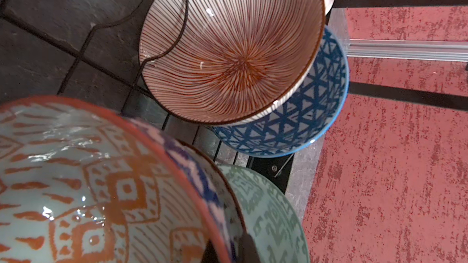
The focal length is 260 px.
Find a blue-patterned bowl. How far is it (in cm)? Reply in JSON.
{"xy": [292, 127], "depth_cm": 20.8}
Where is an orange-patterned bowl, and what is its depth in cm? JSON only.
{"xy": [237, 65], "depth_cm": 19.4}
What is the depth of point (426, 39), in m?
0.658
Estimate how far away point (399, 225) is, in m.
0.553
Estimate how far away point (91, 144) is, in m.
0.117
